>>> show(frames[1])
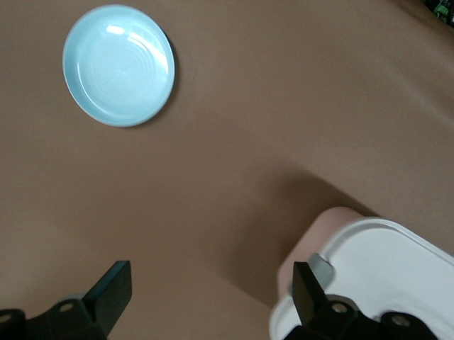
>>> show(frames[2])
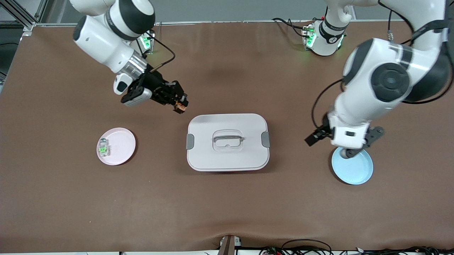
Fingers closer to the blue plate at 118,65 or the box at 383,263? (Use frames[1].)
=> The box
